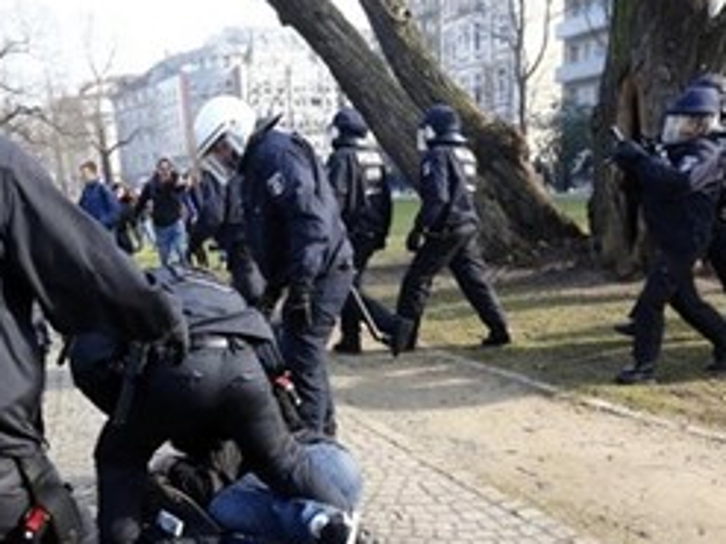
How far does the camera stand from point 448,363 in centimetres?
740

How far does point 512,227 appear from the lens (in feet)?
38.6

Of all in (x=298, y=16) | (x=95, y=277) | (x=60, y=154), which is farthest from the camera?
(x=60, y=154)

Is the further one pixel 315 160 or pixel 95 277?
pixel 315 160

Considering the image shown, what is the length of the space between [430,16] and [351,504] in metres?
50.4

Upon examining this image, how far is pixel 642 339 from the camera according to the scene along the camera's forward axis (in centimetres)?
640

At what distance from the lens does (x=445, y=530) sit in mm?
3972

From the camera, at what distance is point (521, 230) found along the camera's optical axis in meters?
11.8

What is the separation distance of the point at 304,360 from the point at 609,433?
6.33 ft

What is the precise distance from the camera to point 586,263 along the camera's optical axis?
1122 centimetres

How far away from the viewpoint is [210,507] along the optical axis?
3.69 m

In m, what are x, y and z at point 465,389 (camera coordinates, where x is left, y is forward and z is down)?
(-0.77, 6.54, 0.91)

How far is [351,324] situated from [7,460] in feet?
19.9

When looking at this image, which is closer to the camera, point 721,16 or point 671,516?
point 671,516

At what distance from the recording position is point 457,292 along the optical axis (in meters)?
10.9

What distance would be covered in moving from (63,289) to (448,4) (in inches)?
2343

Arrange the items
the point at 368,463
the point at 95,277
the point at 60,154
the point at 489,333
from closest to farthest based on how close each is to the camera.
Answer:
the point at 95,277 → the point at 368,463 → the point at 489,333 → the point at 60,154

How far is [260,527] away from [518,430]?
244 centimetres

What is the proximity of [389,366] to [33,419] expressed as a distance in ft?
18.3

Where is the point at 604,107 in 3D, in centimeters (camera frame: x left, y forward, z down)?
(-280, 1055, -191)

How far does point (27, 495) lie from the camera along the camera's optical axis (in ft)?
6.43

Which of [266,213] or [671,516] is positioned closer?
[671,516]

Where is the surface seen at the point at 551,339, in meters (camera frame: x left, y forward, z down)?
(-1.70, 7.97, 0.64)
